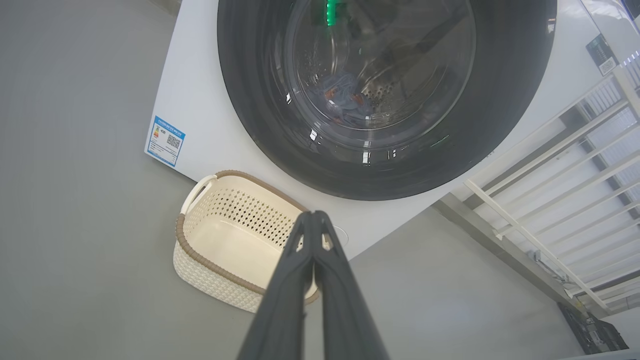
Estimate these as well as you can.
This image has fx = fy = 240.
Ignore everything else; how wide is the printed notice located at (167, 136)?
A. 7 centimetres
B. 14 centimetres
A.
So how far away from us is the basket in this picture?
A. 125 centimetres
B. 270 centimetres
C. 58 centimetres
C.
